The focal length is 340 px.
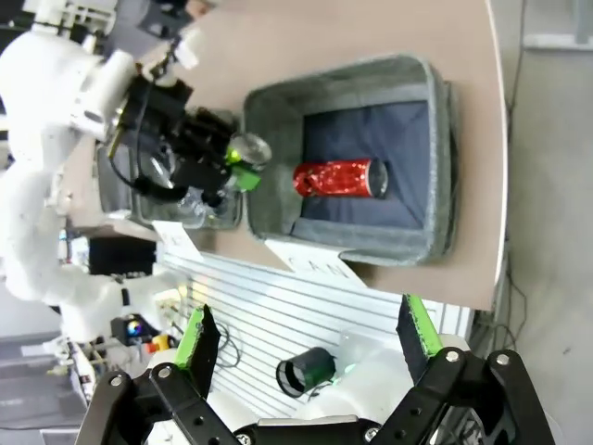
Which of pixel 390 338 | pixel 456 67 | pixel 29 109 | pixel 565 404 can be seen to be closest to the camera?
pixel 29 109

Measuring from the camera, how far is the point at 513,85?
101.9 cm

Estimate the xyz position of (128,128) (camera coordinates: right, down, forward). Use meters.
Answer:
(-0.172, -0.103, 0.306)

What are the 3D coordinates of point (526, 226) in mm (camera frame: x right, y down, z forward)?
(846, -9, 1047)

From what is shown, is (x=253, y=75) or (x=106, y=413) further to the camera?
(x=253, y=75)

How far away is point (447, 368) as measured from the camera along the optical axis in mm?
98

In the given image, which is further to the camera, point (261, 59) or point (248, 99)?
point (261, 59)

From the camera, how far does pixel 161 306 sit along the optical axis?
39.86 inches

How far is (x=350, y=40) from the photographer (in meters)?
0.464

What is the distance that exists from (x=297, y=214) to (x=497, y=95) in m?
0.339

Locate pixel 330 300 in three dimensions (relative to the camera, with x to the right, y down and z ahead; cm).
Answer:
(6.8, 14.6, 67.7)

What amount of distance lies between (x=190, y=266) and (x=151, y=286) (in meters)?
0.158

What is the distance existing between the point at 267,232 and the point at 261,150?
160 millimetres

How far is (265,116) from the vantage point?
0.500 m

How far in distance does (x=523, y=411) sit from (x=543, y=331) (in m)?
1.300

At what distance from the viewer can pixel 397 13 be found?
0.410 m

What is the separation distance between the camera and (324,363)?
66.0 centimetres

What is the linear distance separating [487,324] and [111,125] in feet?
4.398

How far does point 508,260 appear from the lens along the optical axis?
1.099 m

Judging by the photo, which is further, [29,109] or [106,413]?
[29,109]

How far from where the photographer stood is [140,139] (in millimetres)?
318

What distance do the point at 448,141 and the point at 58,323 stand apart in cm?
600.7

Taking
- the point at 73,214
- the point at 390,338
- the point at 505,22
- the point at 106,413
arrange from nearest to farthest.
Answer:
the point at 106,413 < the point at 390,338 < the point at 505,22 < the point at 73,214
